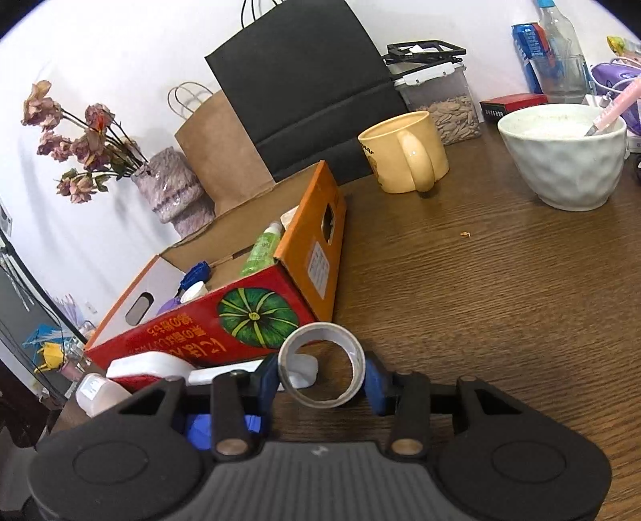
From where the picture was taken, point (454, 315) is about 16.8 centimetres away.
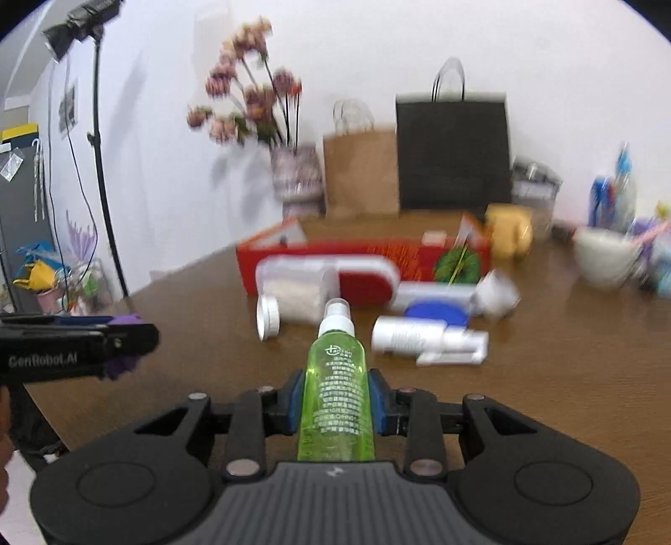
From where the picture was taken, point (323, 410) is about 11.4 centimetres away.
